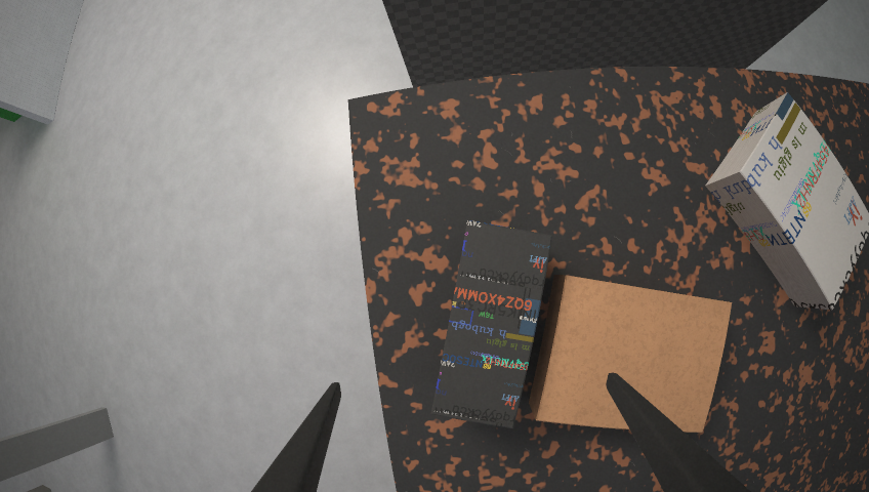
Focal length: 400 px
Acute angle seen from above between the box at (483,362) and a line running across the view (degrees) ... 80
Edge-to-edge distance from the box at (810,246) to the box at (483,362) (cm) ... 13.4
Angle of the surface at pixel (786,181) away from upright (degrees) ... 90
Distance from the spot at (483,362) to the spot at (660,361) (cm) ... 10.9
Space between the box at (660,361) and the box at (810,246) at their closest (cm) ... 6.0
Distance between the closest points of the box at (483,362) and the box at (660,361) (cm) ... 1.4
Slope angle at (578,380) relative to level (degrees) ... 0
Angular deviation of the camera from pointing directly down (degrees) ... 7
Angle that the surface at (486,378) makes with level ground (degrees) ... 0
